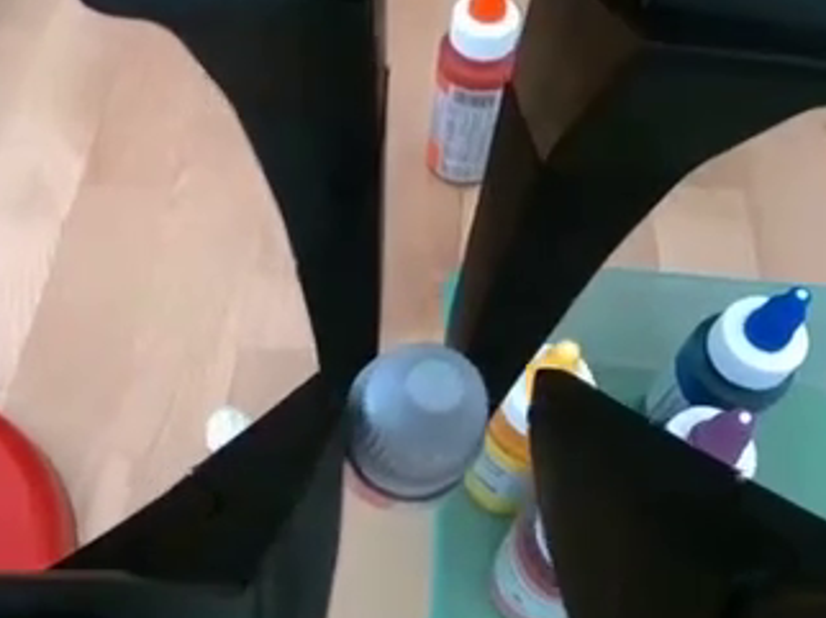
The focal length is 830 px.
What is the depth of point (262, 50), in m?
0.09
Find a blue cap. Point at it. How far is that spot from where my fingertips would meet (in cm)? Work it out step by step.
Where the fingertips would meet: at (446, 404), depth ≈ 11.0 cm
Blue cap: at (775, 319), depth ≈ 25.5 cm
Ahead = object depth − fingertip depth = 25.5 − 11.0 = 14.5 cm
Right of the fingertips ≈ 11.5 cm
Down from the fingertips ≈ -0.1 cm
Straight-line distance = √(ahead² + right² + down²) = √(14.5² + 11.5² + (-0.1)²) = 18.5 cm
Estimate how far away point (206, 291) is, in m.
0.38
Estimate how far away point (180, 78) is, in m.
0.45
